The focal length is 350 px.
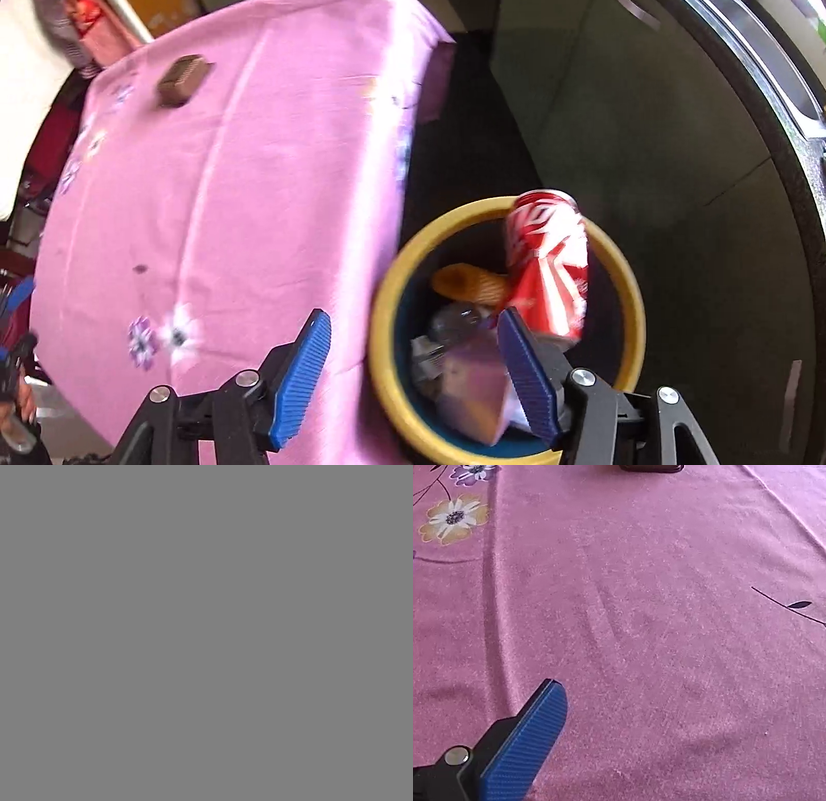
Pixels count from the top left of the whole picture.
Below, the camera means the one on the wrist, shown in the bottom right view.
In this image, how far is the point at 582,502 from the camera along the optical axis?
29.7 cm

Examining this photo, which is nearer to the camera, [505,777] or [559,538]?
[505,777]

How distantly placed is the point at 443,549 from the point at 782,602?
0.908 ft

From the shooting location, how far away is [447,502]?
304 millimetres

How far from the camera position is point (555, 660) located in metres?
0.209

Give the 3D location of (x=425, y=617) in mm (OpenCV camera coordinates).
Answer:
(-143, -6, 226)

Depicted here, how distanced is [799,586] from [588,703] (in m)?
0.179

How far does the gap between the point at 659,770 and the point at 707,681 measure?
0.201 feet

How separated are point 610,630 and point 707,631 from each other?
6.3 centimetres

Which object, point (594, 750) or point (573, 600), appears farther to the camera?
point (573, 600)

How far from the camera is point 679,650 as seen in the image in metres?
0.212

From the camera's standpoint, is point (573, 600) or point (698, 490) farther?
point (698, 490)

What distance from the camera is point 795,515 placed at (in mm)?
294

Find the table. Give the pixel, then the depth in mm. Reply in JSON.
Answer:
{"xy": [655, 612], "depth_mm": 229}

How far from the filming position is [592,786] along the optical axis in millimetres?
167

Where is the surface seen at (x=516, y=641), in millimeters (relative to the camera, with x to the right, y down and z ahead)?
(-67, 6, 217)

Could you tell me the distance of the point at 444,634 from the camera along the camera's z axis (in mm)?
219

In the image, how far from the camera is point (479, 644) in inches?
8.50
